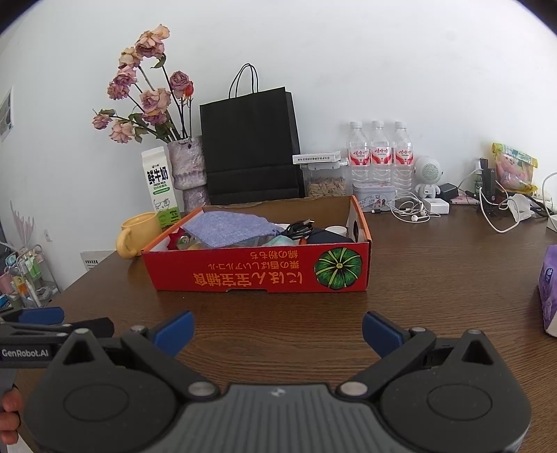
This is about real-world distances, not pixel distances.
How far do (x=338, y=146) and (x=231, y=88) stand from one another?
1.192 ft

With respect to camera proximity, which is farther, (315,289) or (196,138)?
(196,138)

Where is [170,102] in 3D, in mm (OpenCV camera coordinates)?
(-289, -395, 559)

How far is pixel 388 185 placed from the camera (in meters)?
0.58

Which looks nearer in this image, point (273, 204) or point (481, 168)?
point (273, 204)

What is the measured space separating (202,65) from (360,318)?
82.1 centimetres

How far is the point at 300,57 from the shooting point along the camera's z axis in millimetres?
583

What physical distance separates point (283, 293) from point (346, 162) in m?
0.40

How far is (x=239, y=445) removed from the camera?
38 millimetres

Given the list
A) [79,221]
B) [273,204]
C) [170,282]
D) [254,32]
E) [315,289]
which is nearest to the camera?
[315,289]

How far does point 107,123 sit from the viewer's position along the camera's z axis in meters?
0.62

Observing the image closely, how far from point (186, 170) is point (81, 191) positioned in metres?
0.73

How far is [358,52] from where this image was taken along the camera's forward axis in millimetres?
542

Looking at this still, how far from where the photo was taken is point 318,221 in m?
0.52

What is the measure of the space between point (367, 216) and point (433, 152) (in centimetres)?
32.4

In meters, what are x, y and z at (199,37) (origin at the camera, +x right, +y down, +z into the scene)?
(-0.255, -0.686, 0.589)

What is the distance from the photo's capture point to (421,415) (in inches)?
1.63

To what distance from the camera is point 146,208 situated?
2.975ft

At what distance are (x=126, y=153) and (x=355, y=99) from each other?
83.2cm

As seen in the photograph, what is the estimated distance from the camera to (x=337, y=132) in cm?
66.3

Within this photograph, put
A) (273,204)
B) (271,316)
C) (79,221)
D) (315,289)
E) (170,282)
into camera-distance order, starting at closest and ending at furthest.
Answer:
(271,316)
(315,289)
(170,282)
(273,204)
(79,221)

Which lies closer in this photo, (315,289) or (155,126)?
(315,289)

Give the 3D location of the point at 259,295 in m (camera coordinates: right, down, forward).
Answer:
(-0.026, 0.059, 0.343)
